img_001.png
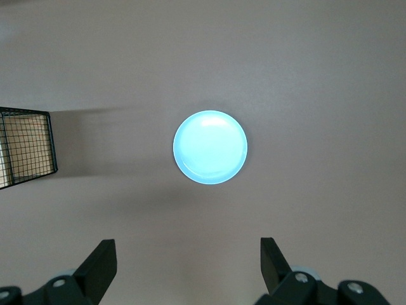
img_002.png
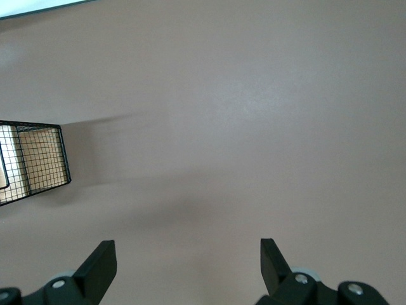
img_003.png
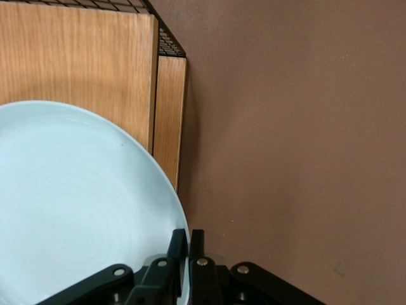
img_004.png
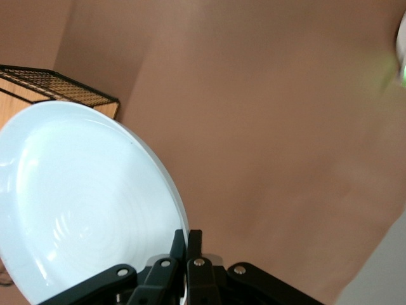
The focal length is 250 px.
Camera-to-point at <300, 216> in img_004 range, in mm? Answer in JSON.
{"estimate_mm": 623}

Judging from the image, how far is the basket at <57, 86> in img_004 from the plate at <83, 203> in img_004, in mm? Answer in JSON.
{"estimate_mm": 385}

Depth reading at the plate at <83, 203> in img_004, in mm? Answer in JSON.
{"estimate_mm": 191}

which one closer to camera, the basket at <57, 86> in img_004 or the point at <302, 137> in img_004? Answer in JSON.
{"estimate": "basket at <57, 86> in img_004"}

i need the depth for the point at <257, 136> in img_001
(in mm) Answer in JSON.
{"estimate_mm": 623}

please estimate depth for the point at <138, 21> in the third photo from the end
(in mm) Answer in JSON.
{"estimate_mm": 616}

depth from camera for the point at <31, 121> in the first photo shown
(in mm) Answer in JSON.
{"estimate_mm": 593}

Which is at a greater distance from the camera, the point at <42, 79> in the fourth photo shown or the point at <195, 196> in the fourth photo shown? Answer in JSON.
{"estimate": "point at <195, 196> in the fourth photo shown"}

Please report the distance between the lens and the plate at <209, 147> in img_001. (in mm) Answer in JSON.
{"estimate_mm": 630}

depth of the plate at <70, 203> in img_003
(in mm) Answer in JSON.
{"estimate_mm": 167}

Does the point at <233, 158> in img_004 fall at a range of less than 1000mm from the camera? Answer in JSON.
{"estimate": true}

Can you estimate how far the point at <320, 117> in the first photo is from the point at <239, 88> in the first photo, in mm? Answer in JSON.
{"estimate_mm": 213}

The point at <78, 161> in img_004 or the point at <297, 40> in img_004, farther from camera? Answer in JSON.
{"estimate": "point at <297, 40> in img_004"}

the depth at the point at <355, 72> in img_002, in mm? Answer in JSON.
{"estimate_mm": 598}

